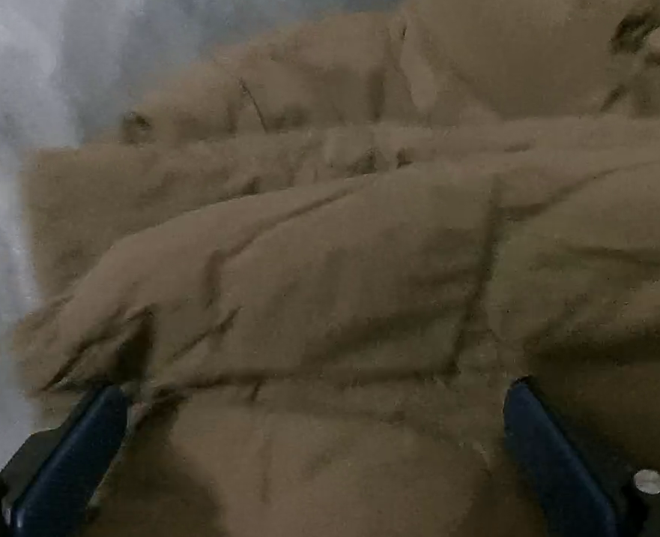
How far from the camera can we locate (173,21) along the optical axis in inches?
8.38

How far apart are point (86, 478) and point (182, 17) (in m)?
0.227

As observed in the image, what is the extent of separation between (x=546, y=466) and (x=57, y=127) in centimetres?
23.8

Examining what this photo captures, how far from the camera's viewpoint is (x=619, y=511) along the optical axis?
0.202 ft

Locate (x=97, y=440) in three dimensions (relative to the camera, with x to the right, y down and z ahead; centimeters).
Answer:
(-5.3, 4.0, 9.1)

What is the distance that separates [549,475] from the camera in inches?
3.36

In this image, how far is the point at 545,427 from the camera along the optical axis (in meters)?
0.091

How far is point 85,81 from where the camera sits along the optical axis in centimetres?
20.0

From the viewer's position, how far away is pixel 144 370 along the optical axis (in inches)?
4.72

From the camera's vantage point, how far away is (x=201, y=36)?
207 mm

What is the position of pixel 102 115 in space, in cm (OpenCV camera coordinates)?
(-10.8, -7.3, 19.1)

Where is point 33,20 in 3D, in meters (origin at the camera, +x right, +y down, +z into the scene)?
(-0.196, -0.165, 0.226)

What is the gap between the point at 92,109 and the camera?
7.57 inches

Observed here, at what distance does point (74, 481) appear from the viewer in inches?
3.12
